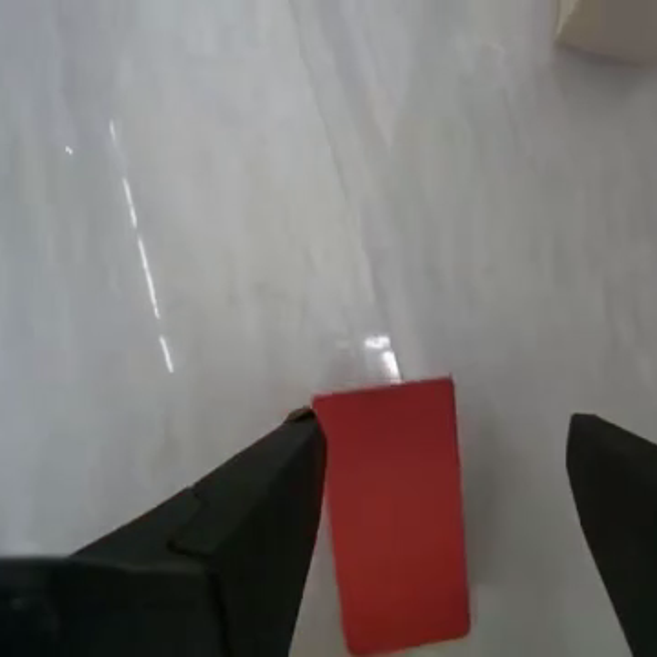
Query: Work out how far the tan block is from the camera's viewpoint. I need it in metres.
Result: 0.151
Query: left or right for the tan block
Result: right
